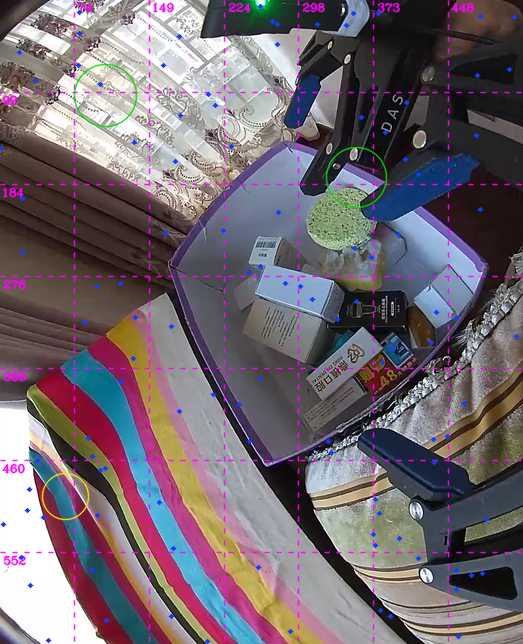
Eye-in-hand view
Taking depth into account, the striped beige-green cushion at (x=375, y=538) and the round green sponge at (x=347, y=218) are twenty-eight centimetres apart.
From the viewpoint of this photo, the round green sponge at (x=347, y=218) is twenty-six centimetres away.
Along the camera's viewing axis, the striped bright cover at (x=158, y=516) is twenty-eight centimetres out.
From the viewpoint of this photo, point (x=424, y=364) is fifteen centimetres away.
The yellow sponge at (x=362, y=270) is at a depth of twenty-five centimetres.
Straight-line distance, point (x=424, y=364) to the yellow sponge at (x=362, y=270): twelve centimetres.
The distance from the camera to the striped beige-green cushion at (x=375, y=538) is eleven centimetres.
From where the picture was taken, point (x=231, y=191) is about thirty-four centimetres away.
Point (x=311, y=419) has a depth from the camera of twenty-seven centimetres.
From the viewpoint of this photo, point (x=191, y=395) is twenty-eight centimetres away.
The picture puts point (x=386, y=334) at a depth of twenty-six centimetres.
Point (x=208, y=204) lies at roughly one hundred nine centimetres from the camera.
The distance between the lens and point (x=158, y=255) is ninety-five centimetres.
